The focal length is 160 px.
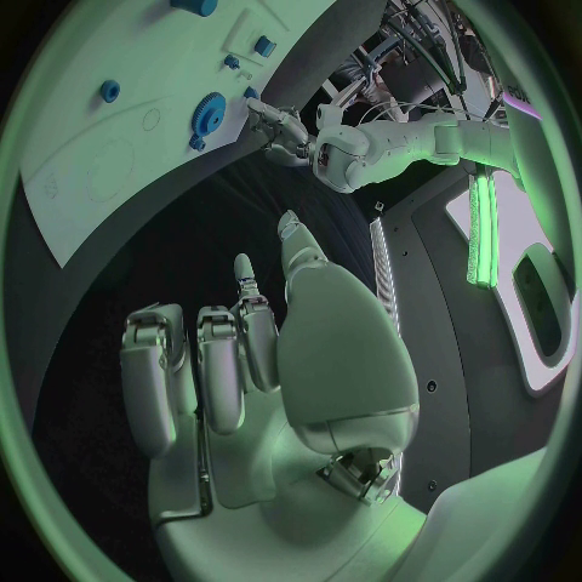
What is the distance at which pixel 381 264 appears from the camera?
2032 millimetres

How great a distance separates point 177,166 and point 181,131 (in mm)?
71

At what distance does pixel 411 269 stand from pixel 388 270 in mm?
323

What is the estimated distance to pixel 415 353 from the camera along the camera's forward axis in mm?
1159

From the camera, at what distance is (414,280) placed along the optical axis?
59.48 inches

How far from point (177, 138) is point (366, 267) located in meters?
2.11

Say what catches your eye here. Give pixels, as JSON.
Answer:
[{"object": "empty palm", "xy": [245, 463]}]

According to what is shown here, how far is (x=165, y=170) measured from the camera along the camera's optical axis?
0.18 meters

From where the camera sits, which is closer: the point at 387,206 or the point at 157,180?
the point at 157,180

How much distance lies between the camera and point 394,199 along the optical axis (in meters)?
2.45

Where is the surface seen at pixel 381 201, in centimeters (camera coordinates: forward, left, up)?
(256.4, -176.8, 132.0)

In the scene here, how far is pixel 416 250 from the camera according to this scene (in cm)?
165.9

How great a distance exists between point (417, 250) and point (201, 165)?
230.4 cm

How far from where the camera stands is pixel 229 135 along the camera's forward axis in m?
0.28

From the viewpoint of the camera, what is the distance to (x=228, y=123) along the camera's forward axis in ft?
0.80

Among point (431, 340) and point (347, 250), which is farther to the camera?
point (347, 250)

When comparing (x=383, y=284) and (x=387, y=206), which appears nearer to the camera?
(x=383, y=284)

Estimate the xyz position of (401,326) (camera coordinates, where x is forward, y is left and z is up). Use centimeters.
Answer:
(138.4, -116.3, -29.2)
